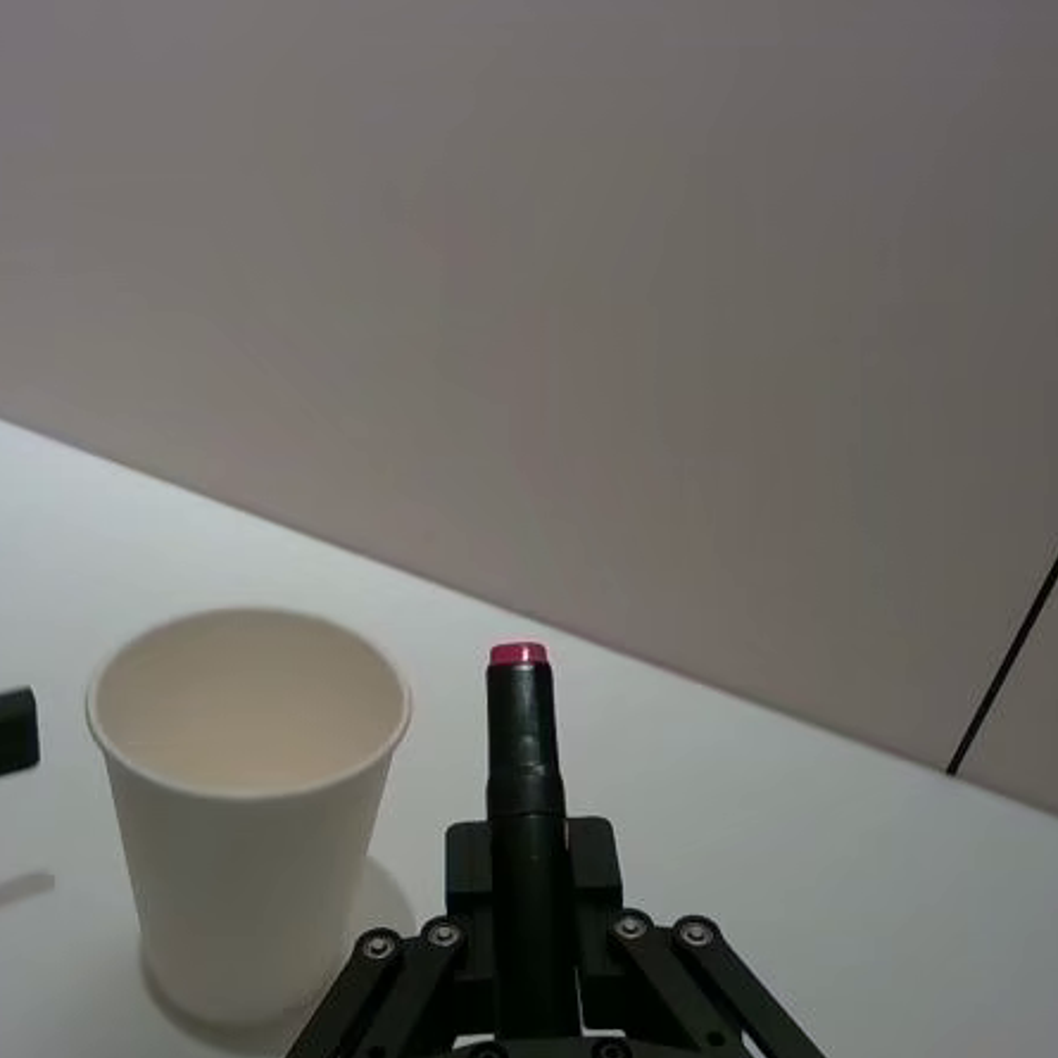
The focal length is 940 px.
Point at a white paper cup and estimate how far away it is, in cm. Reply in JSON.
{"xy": [250, 726], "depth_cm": 29.9}
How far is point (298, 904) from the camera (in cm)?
26.5
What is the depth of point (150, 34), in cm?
47.2
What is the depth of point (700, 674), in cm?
50.6
